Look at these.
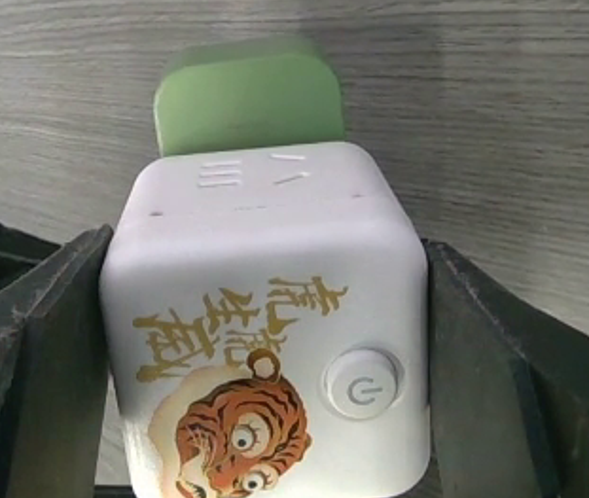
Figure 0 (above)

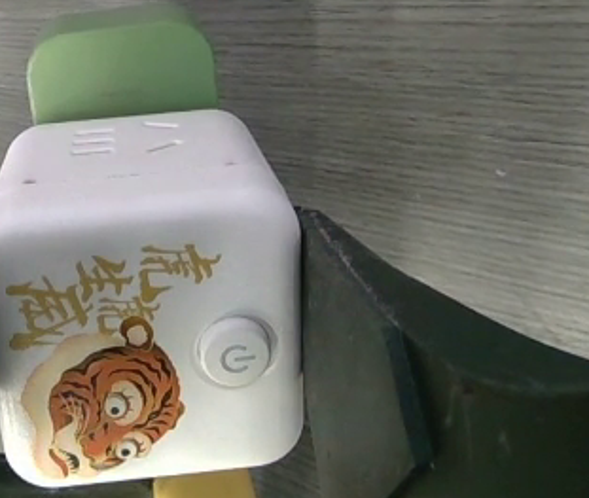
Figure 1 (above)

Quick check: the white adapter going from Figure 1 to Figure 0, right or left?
right

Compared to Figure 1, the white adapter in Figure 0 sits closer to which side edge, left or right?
right

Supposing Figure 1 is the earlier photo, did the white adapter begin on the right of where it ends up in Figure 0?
no

